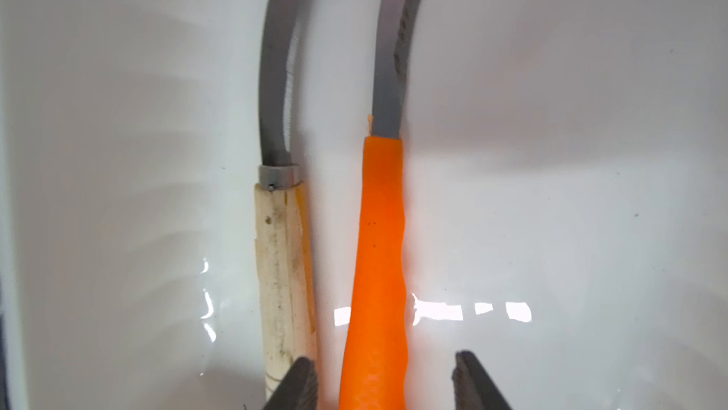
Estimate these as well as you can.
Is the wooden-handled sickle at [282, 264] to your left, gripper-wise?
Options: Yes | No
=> Yes
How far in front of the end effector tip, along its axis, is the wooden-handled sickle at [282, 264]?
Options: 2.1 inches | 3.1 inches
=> 2.1 inches
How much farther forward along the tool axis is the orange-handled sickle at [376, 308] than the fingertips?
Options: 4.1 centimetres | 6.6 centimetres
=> 4.1 centimetres
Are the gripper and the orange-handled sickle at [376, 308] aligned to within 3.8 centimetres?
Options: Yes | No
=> Yes
